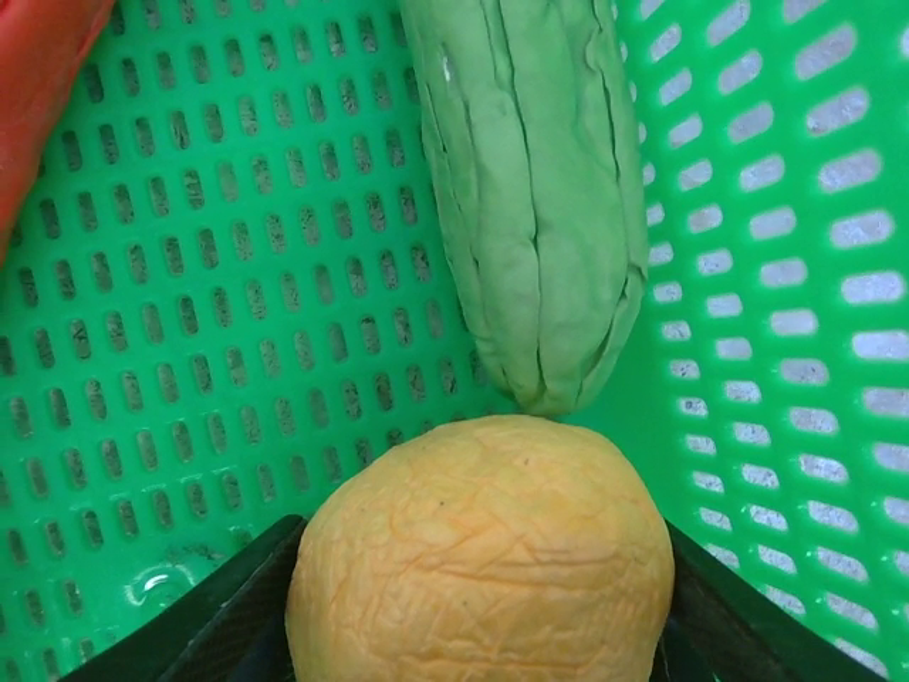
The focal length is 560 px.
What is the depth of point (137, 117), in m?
0.104
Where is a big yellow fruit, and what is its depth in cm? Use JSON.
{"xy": [500, 550], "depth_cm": 6.6}
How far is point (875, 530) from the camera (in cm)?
7.4
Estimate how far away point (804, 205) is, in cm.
7.2
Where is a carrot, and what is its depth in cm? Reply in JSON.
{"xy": [49, 36], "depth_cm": 8.8}
